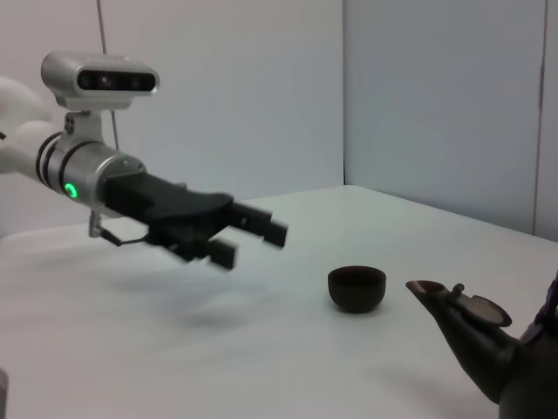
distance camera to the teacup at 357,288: 44.4cm
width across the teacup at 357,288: 4.8cm
